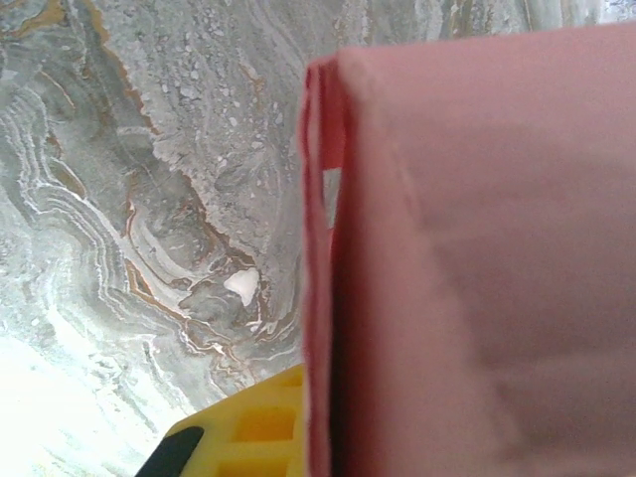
The image puts point (23, 198) at a depth of 13.4 cm.
The image puts point (268, 204) at a depth of 19.9 cm.
The image puts point (465, 31) at a depth of 25.0 cm.
The image puts point (126, 392) at a depth of 18.2 cm.
